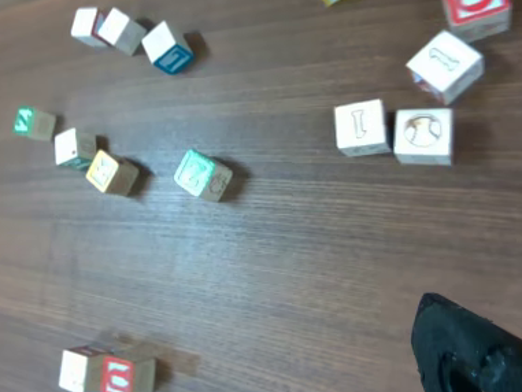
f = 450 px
Q1. Estimate how far the pale cube at pixel column 425, row 125 sits to the left or right of the gripper tips.
[A] 14 cm to the left
[B] 14 cm to the right
A1. B

Q2. fingertips to the neighbour cube at pixel column 476, row 2, full move in tool frame pls
[A] 17 cm to the right, then 4 cm down, then 21 cm forward
[B] 17 cm to the left, then 4 cm up, then 21 cm forward
[C] 17 cm to the left, then 4 cm down, then 21 cm forward
[D] 17 cm to the right, then 4 cm up, then 21 cm forward
A2. D

Q3. What forward distance along the approach axis separates the fingertips from the pale cube at pixel column 425, row 125?
[A] 9 cm
[B] 35 cm
[C] 18 cm
[D] 5 cm
A3. C

